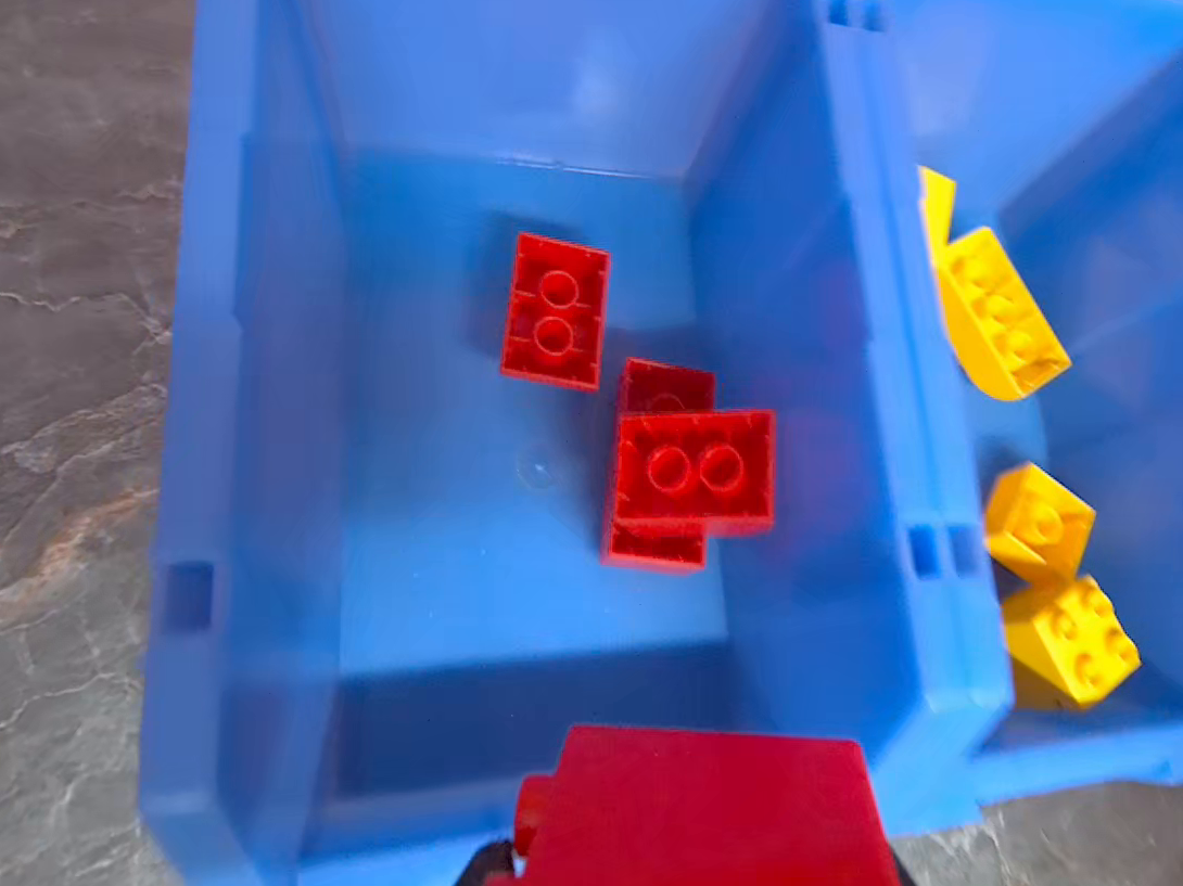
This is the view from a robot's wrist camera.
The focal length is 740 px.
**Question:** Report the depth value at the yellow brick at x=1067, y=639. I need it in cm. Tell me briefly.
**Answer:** Depth: 24.9 centimeters.

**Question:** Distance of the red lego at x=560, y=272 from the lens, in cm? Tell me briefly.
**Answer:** Somewhere near 24.4 centimeters.

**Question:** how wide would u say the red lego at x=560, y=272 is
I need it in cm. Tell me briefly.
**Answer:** About 3.1 centimeters.

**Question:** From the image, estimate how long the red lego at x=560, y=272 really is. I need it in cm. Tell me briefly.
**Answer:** Around 4.6 centimeters long.

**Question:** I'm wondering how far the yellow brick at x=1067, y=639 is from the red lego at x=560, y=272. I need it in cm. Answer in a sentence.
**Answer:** The distance is about 20.6 centimeters.

